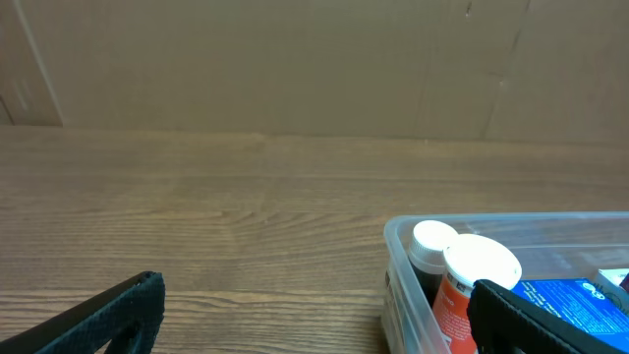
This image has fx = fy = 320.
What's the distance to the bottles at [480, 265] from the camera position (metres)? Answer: 0.15
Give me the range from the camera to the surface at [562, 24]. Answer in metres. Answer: 0.54
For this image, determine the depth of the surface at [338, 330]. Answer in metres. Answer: 0.27
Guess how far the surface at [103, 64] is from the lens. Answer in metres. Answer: 0.55
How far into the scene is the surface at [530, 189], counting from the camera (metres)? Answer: 0.49
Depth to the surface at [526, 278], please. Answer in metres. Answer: 0.29
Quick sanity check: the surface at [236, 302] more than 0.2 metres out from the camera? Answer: Yes.
